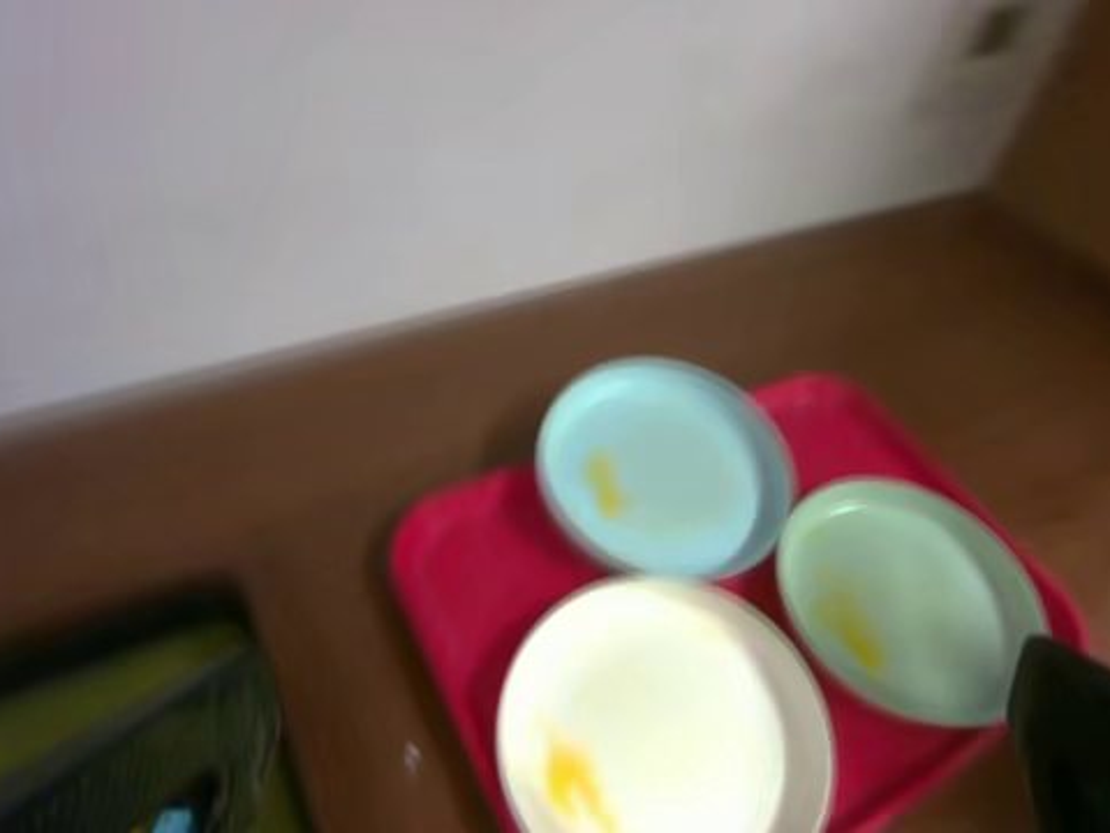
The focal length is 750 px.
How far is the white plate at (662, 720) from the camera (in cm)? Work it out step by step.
Actual size ≈ 19.0 cm
Opposite edges: (500, 704), (822, 704)
Apparent size = 822 - 500 = 322 px
Distance from the camera = focal length · actual size / apparent size = 750 · 19.0 / 322 = 44.3 cm
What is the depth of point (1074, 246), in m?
0.976
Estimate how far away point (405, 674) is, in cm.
43.7
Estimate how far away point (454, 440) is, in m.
0.568
